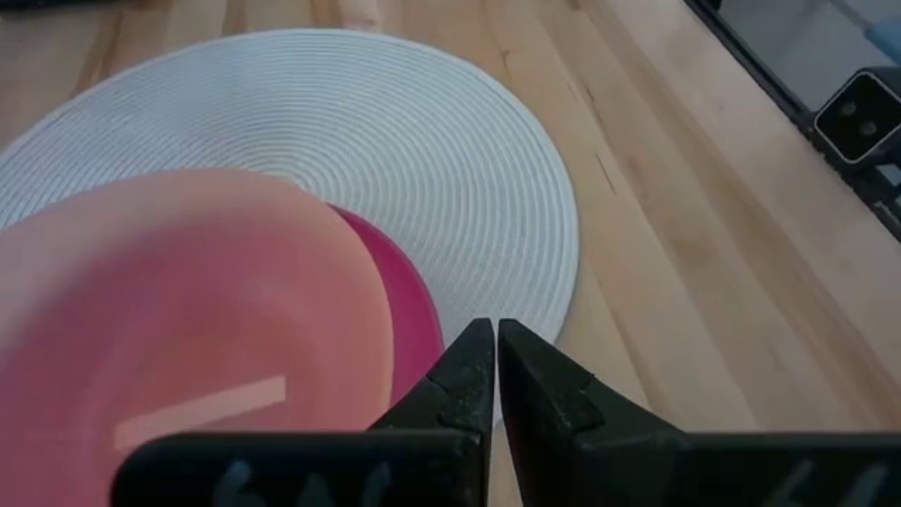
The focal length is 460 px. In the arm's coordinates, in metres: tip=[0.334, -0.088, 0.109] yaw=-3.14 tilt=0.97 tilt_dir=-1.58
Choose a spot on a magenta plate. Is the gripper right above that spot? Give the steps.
Magenta plate: pixel (408, 304)
Spot straight below the gripper: (472, 451)
Gap right in the picture ≈ -0.031 m
Gap up in the picture ≈ 0.066 m
Picture right, in the arm's axes = (cos(yaw), sin(yaw)) = (cos(-3.14), sin(-3.14)) = (-1.000, -0.002)
Picture up, in the arm's axes = (-sin(yaw), cos(yaw)) = (0.002, -1.000)
Move = gap right · picture right + gap up · picture up = -0.031 · (-1.000, -0.002) + 0.066 · (0.002, -1.000) = (0.031, -0.066) m
Goal = tip + move = (0.334, -0.088) + (0.031, -0.066) = (0.365, -0.154) m
Distance to move = √(0.031² + (-0.066)²) = 0.073 m
Lined up (within 0.02 m)? 0.073 ≥ 0.02, so no
